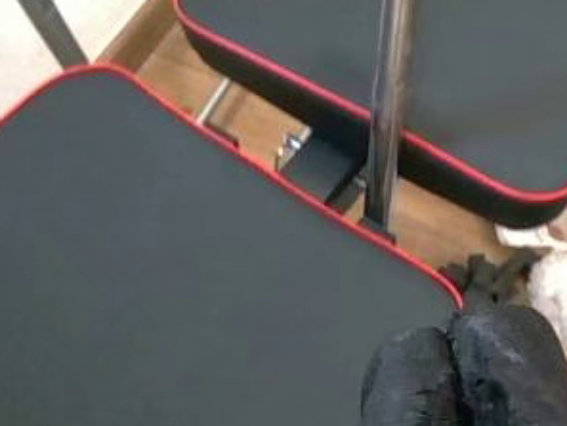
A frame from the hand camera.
(1) Determine whether the spot at pixel (291, 404) or the spot at pixel (499, 54) is closer to the camera.
Solution: It's the spot at pixel (291, 404).
(2) please estimate depth for the spot at pixel (249, 281)
Solution: That's 0.396 m.
(3) Is it the spot at pixel (128, 21) or the spot at pixel (560, 71) that's closer to the camera?
Solution: The spot at pixel (560, 71) is in front.
(4) Estimate depth: the spot at pixel (541, 98).
Solution: I'd estimate 0.414 m.
